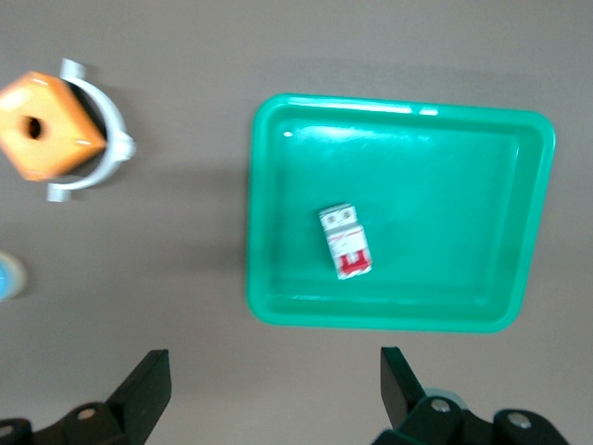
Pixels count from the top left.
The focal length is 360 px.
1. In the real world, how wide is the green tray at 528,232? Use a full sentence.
The real-world width of the green tray at 528,232 is close to 13.1 inches.
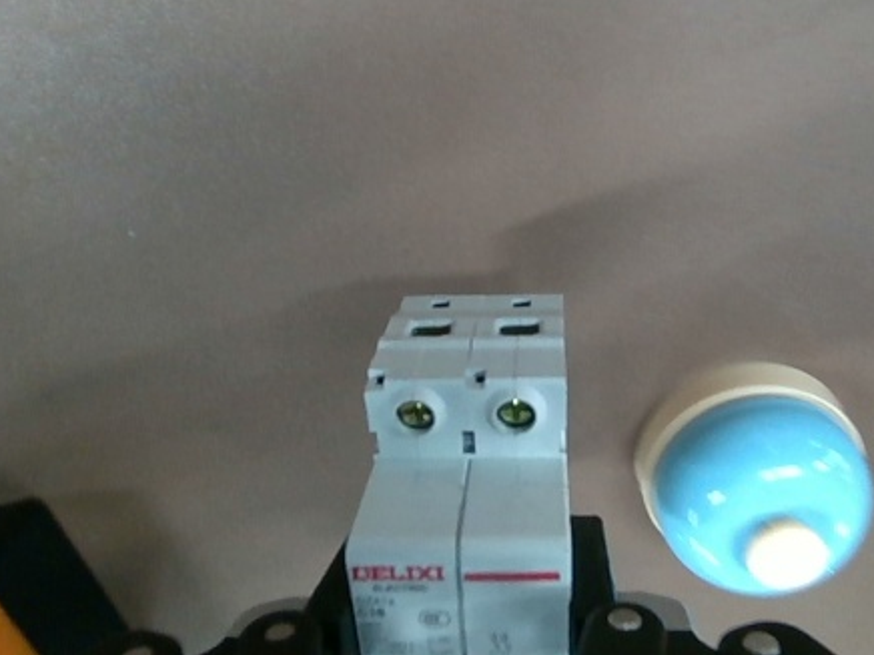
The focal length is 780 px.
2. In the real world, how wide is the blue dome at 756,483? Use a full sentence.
The real-world width of the blue dome at 756,483 is close to 2.4 inches.
